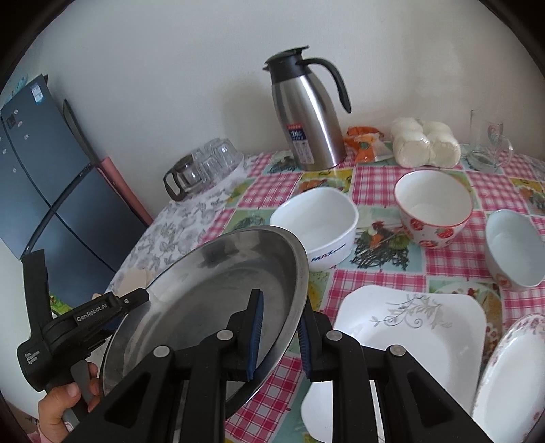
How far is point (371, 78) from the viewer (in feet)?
1.182

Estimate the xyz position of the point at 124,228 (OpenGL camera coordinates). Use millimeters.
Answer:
(-1071, 85, -1200)

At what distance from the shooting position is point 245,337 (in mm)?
78

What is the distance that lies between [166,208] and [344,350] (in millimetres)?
755

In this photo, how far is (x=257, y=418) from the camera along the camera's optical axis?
171 mm

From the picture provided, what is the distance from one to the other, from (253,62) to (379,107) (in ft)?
1.196

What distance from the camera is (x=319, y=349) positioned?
7.2 centimetres

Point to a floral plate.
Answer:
[511,375]

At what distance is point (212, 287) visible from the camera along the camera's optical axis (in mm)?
207

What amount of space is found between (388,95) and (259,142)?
43.4cm

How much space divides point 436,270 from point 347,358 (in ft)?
0.750

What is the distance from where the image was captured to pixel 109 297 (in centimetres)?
13.8

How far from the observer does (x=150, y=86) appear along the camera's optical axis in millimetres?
561

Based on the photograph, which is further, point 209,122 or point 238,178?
point 209,122

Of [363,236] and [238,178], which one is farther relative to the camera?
[238,178]

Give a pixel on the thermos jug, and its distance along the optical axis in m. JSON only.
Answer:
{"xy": [306, 119], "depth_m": 0.367}

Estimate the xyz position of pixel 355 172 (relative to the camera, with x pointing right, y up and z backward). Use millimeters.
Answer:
(162, 138, -392)

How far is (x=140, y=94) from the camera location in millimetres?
602

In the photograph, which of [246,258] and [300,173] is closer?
[246,258]

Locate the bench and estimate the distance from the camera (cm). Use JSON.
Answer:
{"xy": [374, 272], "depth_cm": 24.5}
